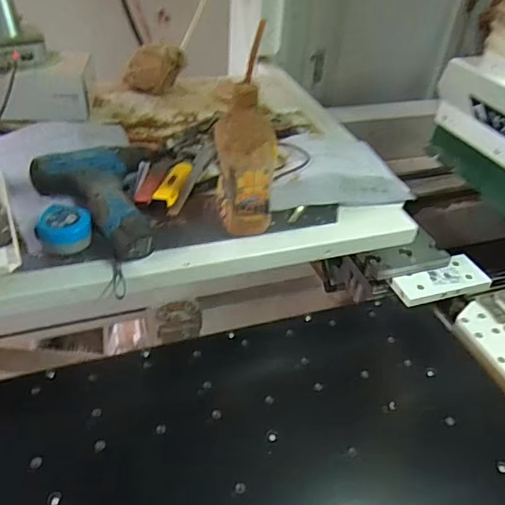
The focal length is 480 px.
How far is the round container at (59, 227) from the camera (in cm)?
62.7
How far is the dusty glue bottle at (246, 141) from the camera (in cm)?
61.9
